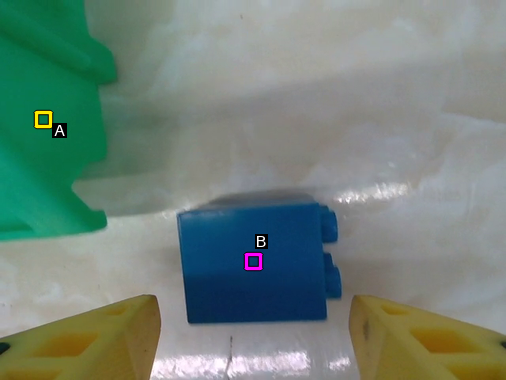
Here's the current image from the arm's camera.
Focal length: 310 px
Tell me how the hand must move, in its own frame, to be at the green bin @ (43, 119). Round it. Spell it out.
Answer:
left: two inches / up: two inches / forward: one inch
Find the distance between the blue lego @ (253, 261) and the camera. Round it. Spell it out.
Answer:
three inches
